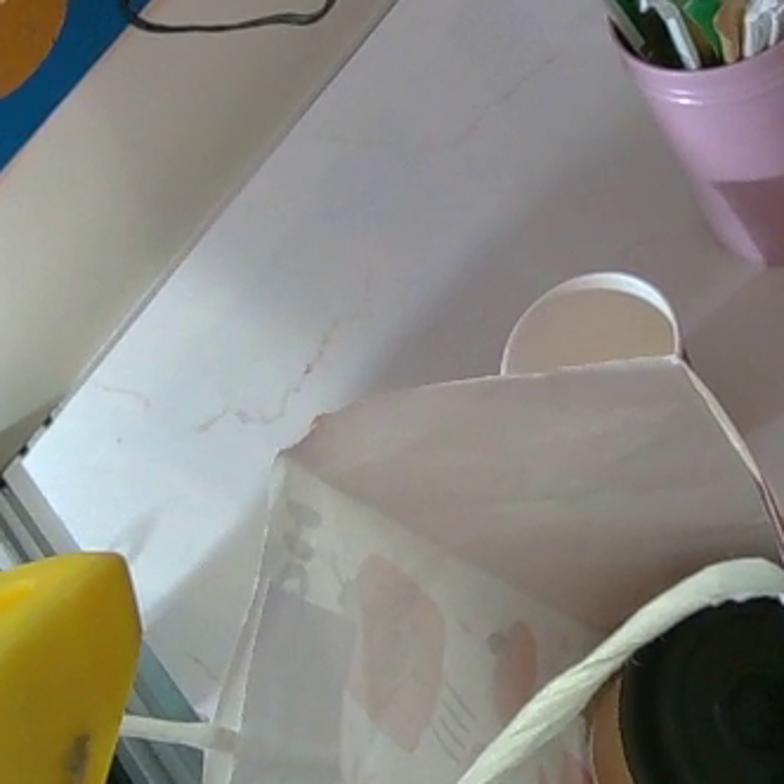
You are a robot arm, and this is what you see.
Input: If a depth image from this camera shows near things brighter, would the black lid at <749, 742> appear brighter than the open kraft takeout coffee cup at <591, 329>?
Output: yes
Input: If the black lid at <749, 742> slid a bit leftward in the camera's view, would the room between it and the gripper become smaller or larger?
Output: smaller
Input: With the camera looking straight north, which compass direction, east or west, leads from the black lid at <749, 742> toward the open kraft takeout coffee cup at <591, 329>?
Output: west
Input: For the open kraft takeout coffee cup at <591, 329> to be kept by the crop, which half of the frame should be trimmed off, right or left?
Output: left
